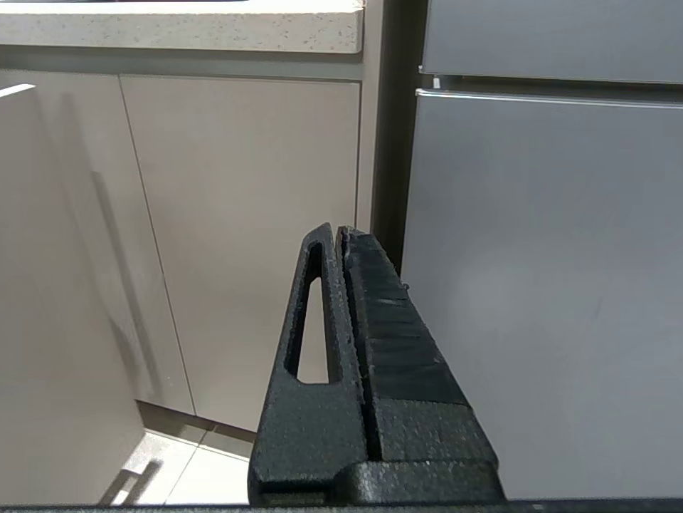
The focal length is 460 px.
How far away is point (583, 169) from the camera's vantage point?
417 millimetres

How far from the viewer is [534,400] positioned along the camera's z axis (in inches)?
22.32

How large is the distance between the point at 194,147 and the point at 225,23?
16.2 centimetres

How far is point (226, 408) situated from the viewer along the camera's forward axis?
0.873 m

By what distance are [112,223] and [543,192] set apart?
1.952 ft

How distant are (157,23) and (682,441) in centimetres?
74.7

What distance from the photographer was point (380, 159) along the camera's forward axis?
1.841 ft

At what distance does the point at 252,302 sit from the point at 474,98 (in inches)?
17.32

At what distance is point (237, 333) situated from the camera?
753mm

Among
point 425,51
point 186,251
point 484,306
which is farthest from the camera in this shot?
point 186,251

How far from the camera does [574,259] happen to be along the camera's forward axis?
0.461 metres

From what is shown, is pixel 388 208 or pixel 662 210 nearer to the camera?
pixel 662 210

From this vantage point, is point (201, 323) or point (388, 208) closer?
point (388, 208)

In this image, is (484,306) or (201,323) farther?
(201,323)

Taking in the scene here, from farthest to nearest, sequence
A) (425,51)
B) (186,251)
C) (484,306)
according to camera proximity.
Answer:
(186,251) → (484,306) → (425,51)

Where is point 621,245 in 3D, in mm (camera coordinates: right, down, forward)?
(255, -10, 442)

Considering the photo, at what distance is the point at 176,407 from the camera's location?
0.918 m

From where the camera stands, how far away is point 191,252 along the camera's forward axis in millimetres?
682

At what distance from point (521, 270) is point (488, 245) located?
1.68 inches

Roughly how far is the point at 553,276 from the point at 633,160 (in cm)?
12.7

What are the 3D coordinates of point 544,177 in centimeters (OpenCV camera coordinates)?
(18.1, -7.1, 42.8)

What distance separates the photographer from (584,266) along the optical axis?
1.515ft

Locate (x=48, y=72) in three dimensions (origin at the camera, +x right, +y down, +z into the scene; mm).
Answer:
(-387, -243, 582)
